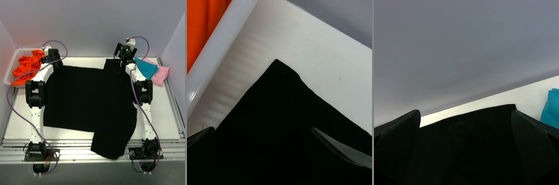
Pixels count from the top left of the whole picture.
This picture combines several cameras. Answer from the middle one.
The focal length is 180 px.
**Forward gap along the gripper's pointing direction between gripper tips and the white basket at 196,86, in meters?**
0.017 meters

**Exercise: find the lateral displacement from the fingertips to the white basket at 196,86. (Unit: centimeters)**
4.9 centimeters to the left

